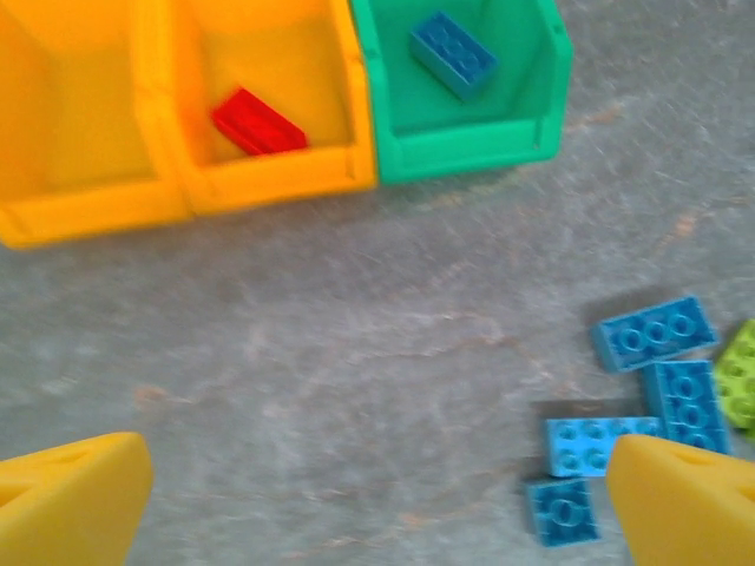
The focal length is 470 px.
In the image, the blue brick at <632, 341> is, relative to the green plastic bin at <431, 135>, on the right.
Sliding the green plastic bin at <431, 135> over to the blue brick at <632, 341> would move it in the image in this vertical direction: down.
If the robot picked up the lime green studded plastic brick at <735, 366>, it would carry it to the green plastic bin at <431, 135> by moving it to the left in the frame.
